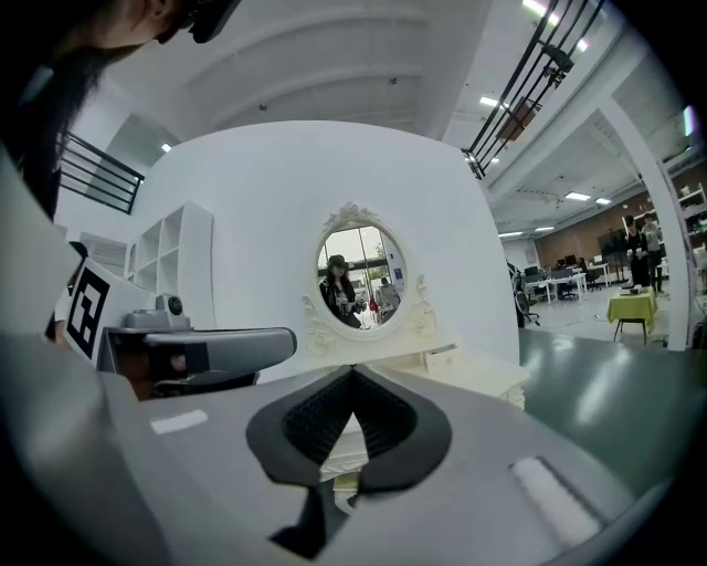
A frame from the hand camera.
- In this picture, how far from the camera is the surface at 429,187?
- 34.3 in
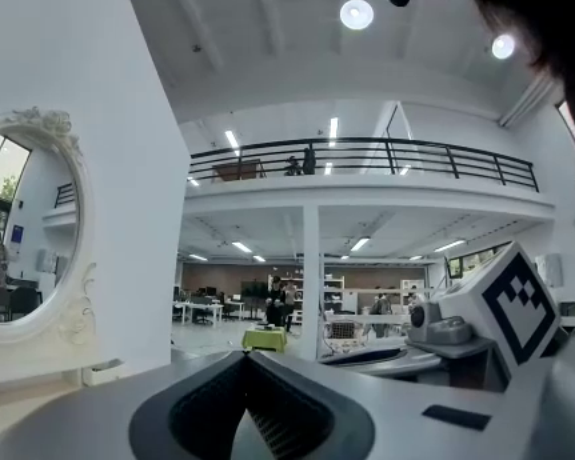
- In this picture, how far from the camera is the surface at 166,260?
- 39.7 in
